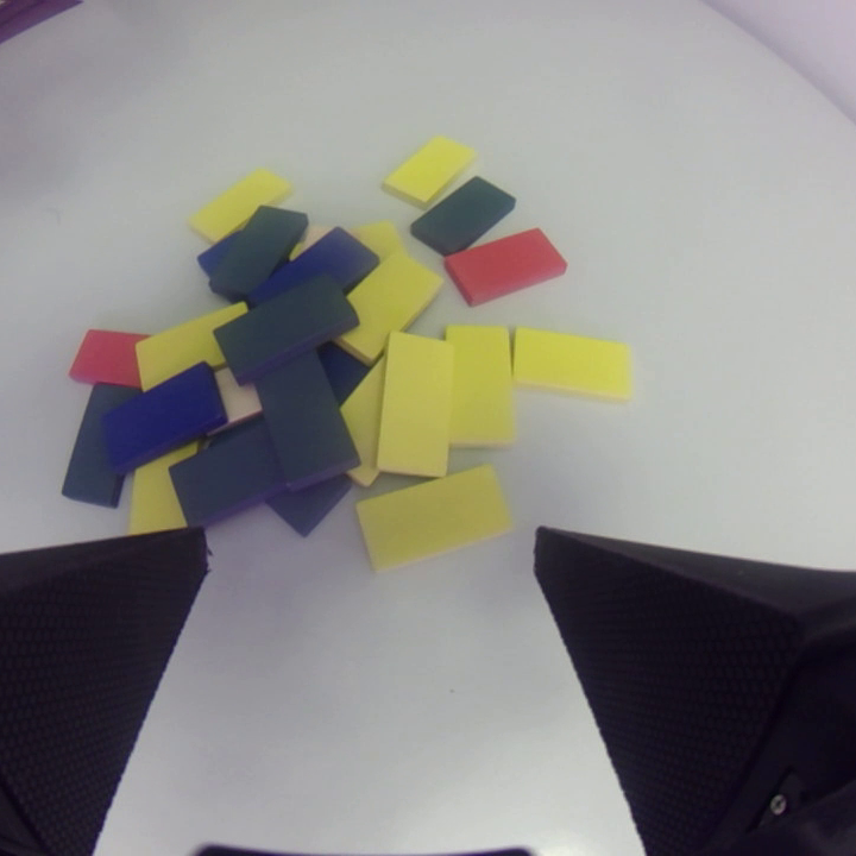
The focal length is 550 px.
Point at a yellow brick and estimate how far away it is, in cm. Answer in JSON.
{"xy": [430, 516], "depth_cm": 15.3}
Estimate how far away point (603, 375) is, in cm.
17.0
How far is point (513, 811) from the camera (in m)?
0.118
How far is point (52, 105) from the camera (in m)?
0.285
